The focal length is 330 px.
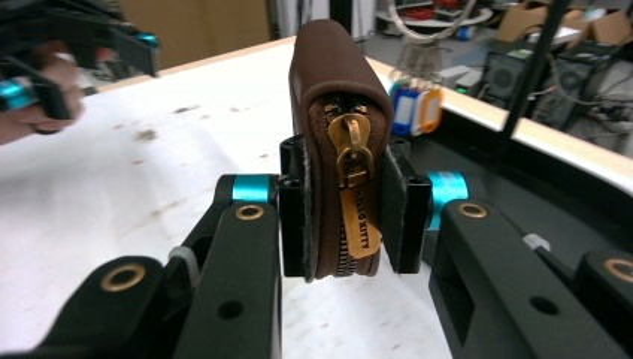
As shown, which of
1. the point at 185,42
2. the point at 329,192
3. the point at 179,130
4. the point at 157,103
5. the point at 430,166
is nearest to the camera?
the point at 329,192

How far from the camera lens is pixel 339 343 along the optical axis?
19.6cm

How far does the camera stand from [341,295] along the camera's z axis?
0.721 ft

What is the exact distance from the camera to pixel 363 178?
0.322ft

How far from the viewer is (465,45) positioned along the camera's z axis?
91.74 inches

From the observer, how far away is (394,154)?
0.10m

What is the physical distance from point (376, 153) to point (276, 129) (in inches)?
11.83

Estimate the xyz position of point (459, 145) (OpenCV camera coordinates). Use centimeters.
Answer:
(15.1, -3.5, 34.2)

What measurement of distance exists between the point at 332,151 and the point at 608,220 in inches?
10.93

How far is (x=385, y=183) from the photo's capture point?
3.81 inches

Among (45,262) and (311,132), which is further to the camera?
(45,262)

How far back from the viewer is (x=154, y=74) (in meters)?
0.24

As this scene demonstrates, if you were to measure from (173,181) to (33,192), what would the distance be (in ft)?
0.45

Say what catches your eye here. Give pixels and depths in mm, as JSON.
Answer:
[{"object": "pouch", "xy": [336, 112], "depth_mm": 95}]

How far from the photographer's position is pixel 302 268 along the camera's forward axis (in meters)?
0.09

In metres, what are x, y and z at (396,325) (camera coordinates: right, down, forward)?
(0.050, 0.092, 0.203)

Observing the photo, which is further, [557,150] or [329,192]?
[557,150]

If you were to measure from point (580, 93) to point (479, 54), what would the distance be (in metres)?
1.00
